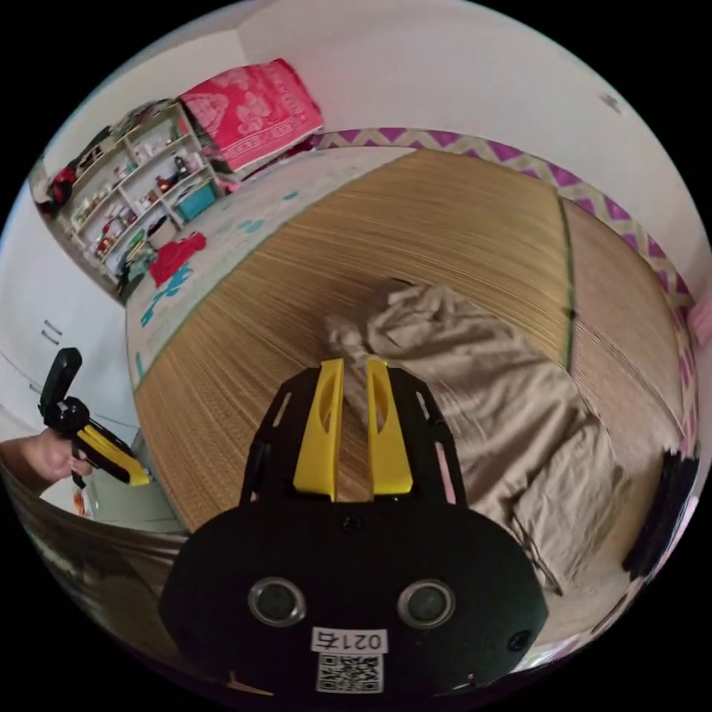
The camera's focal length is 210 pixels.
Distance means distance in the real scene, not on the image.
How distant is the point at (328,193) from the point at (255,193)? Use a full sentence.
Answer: From the point at (255,193) to the point at (328,193) it is 771 millimeters.
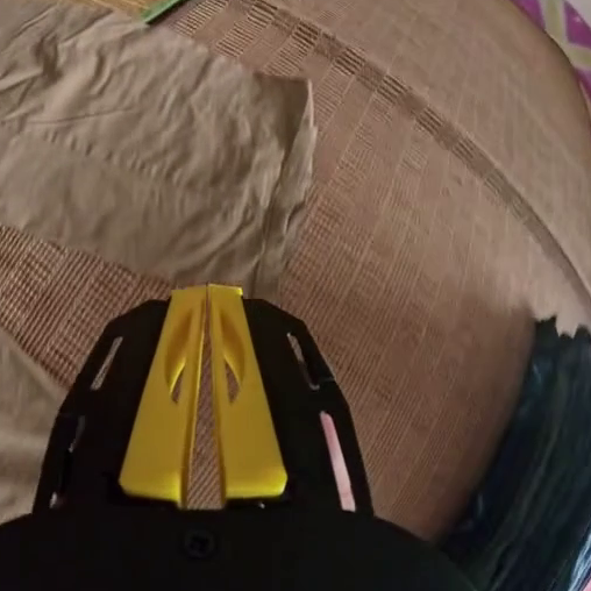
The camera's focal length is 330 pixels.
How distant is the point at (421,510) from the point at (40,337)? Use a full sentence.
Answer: From the point at (40,337) to the point at (421,510) it is 509 millimeters.
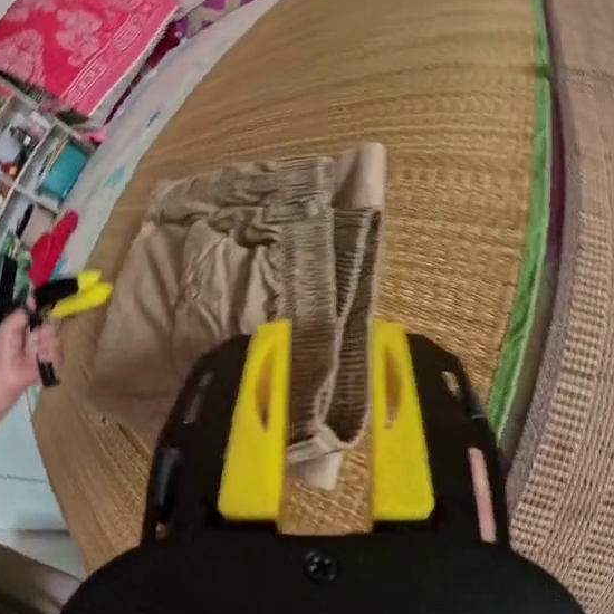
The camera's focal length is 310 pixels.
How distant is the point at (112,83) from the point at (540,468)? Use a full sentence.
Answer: From the point at (540,468) to the point at (112,83) it is 2580 millimeters.
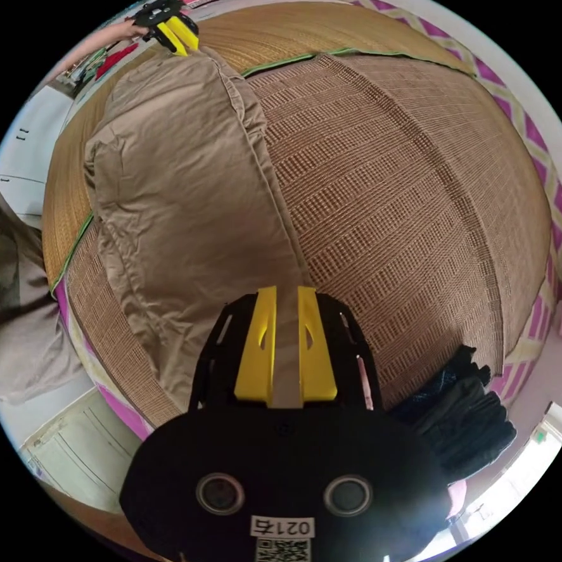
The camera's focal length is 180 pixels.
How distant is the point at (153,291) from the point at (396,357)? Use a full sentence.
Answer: From the point at (396,357) to the point at (153,291) it is 447 millimeters.
